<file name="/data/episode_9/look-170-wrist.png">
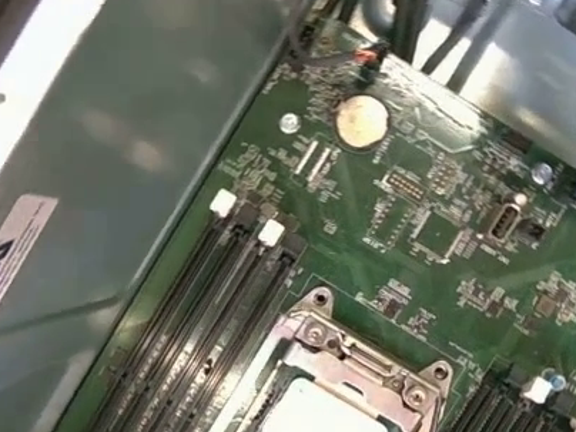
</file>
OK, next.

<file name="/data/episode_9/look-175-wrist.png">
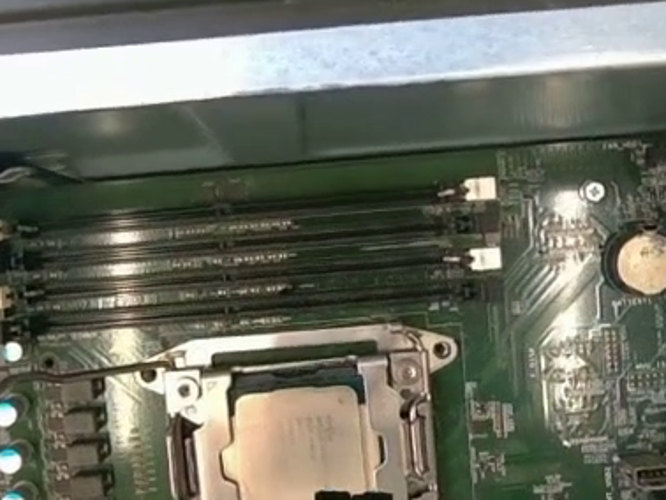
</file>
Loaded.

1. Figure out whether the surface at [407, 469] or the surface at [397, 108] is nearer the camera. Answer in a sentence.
Comparing the surface at [397, 108] and the surface at [407, 469], the smaller distance from the camera belongs to the surface at [397, 108].
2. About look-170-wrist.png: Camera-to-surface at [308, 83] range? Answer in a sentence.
Looking through the camera, the surface at [308, 83] is about 0.226 metres away.
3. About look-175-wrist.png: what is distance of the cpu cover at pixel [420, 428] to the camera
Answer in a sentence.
The estimated depth of the cpu cover at pixel [420, 428] from the camera is 0.219 metres.
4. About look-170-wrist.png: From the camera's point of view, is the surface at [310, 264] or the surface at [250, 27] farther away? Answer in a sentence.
Of the pair the surface at [250, 27] and the surface at [310, 264], the one farther out is the surface at [310, 264].
